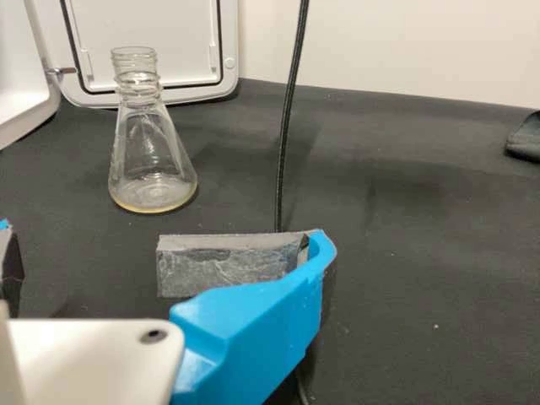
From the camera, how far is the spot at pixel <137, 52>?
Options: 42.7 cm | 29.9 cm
29.9 cm
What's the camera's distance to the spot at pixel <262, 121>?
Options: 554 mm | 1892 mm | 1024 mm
554 mm
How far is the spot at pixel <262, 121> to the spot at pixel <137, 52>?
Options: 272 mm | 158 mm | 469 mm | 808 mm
272 mm
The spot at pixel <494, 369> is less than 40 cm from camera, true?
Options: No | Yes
Yes
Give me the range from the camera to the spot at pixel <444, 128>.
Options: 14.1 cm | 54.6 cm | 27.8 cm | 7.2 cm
54.6 cm
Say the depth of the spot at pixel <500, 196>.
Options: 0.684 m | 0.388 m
0.388 m
